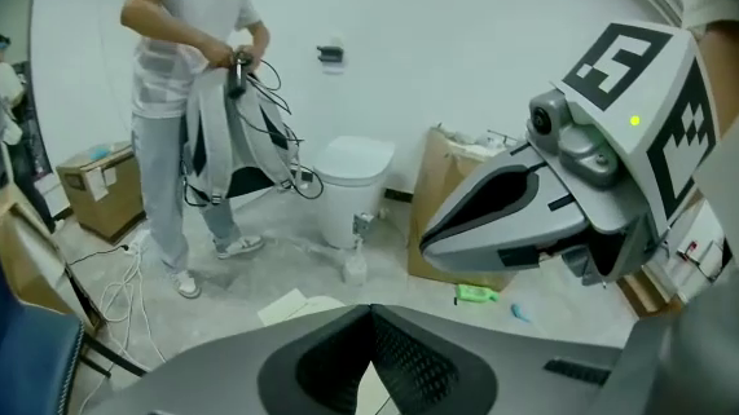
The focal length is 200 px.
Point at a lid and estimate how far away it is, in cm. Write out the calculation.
Position in the image: (348, 159)
Edges: (318, 154), (390, 162)
Span in pixels = sqrt((390 - 318)^2 + (162 - 154)^2) = 72 px
Real span: about 39.5 cm
Depth = focal length * real span / span in pixels = 200 * 39.5 / 72 = 109.7 cm
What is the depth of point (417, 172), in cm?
164.6
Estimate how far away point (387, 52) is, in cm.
122.2
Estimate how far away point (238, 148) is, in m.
0.55
